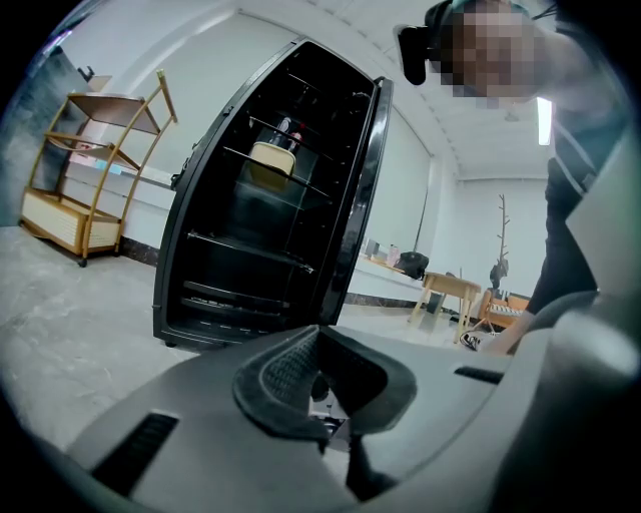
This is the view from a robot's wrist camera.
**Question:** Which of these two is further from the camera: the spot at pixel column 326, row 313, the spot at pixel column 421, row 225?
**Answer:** the spot at pixel column 421, row 225

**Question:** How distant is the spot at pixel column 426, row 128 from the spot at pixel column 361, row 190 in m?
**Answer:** 2.80 m

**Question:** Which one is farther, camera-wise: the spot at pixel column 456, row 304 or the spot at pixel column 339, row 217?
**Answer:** the spot at pixel column 456, row 304

